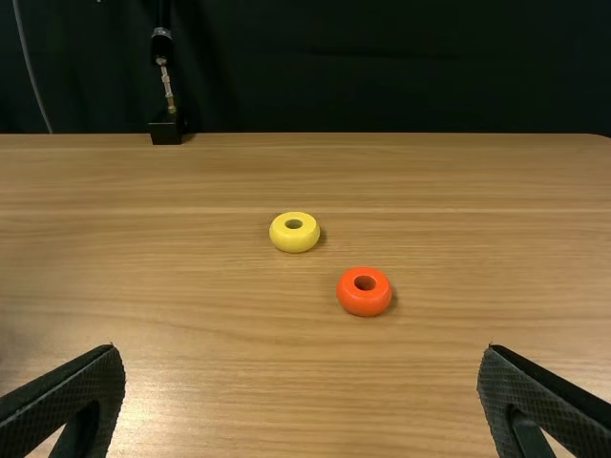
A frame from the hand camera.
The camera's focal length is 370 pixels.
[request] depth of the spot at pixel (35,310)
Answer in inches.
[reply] 11.9
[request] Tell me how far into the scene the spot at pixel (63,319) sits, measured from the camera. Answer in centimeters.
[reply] 29.4
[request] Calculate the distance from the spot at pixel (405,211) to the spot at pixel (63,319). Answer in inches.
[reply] 13.5
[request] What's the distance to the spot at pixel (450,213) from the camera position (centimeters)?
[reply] 40.8
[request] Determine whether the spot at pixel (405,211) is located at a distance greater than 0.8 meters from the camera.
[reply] no
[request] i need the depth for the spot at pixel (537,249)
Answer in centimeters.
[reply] 35.6
